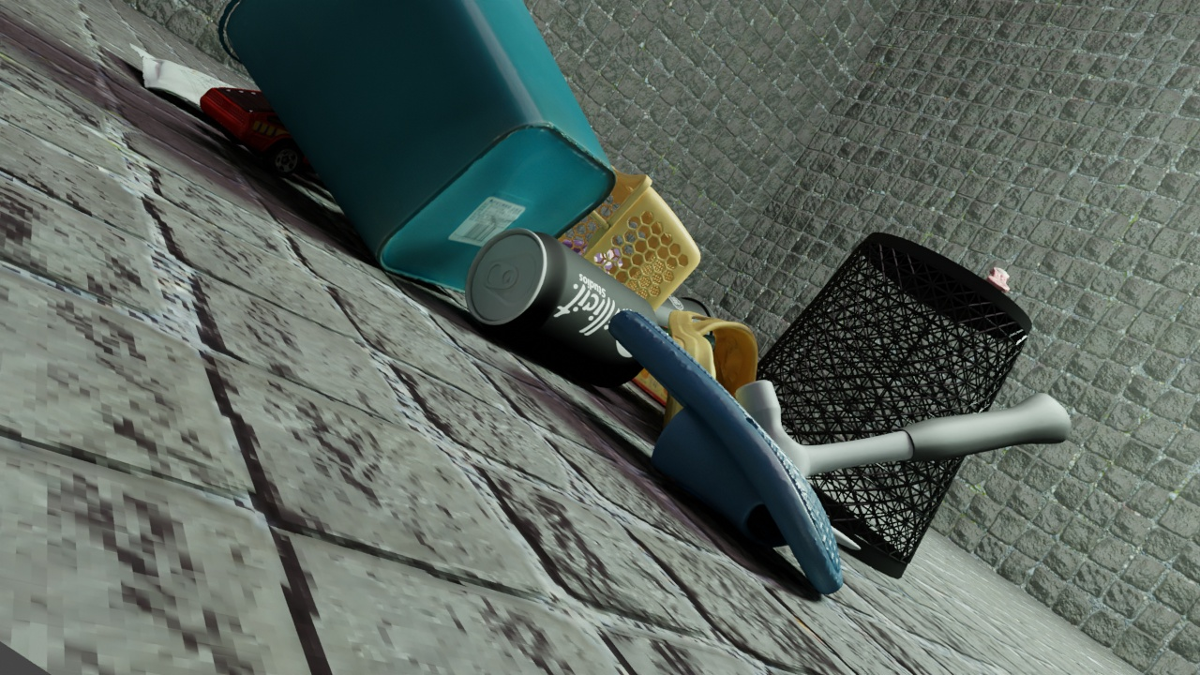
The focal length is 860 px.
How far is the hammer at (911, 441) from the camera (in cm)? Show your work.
Edge pixels: (739, 405), (1070, 422)
True size across the line of sight ~ 24.9 cm
Size in pixels = sqrt((1070 - 739)**2 + (422 - 405)**2) = 331 px
Distance from the camera = focal length * true size / size in pixels = 860 * 24.9 / 331 = 64.7 cm
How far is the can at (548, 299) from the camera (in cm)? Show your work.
Edge pixels: (467, 272), (643, 368)
True size across the line of sight ~ 14.7 cm
Size in pixels = sqrt((643 - 467)**2 + (368 - 272)**2) = 200 px
Distance from the camera = focal length * true size / size in pixels = 860 * 14.7 / 200 = 63.2 cm
